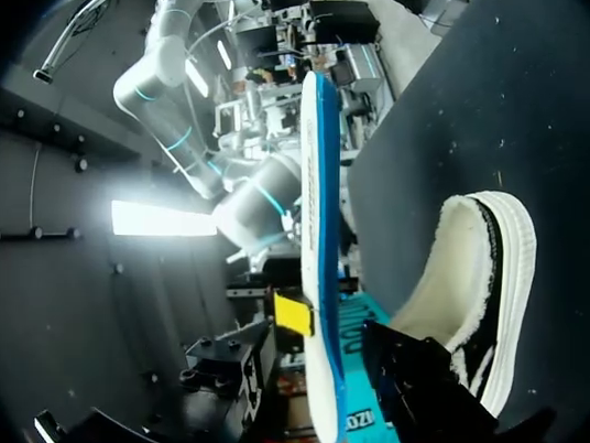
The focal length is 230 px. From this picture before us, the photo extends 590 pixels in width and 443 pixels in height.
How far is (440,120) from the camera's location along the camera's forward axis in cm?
18.9

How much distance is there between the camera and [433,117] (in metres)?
0.202

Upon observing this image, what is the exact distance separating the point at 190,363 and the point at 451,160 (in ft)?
0.848

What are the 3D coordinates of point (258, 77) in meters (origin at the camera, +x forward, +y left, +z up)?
(2.300, 0.465, 1.663)

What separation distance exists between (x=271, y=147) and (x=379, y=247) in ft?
6.331

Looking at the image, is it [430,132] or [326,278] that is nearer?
[326,278]

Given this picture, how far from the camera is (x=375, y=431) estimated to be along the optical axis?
300 millimetres

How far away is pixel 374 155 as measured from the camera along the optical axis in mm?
425

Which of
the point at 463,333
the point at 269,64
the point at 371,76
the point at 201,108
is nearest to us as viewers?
the point at 463,333

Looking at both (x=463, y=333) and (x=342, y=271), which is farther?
(x=342, y=271)

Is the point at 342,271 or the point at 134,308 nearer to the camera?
the point at 342,271

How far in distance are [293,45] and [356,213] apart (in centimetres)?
199.4

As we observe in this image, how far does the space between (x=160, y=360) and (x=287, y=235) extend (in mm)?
3364

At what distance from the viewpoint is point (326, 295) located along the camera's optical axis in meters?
0.093

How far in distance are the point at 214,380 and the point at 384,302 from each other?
0.526 meters

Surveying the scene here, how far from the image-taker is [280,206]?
39.0cm

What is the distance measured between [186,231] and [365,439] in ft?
9.968

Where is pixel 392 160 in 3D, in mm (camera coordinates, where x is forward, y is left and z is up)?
(347, -155, 103)

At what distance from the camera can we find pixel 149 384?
202.6 cm

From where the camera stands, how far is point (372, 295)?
635mm

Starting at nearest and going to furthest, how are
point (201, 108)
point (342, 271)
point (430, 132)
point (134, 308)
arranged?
1. point (430, 132)
2. point (342, 271)
3. point (134, 308)
4. point (201, 108)

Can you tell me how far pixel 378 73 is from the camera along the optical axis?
61.04 inches

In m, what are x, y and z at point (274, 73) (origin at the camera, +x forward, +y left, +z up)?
(2.356, 0.288, 1.762)
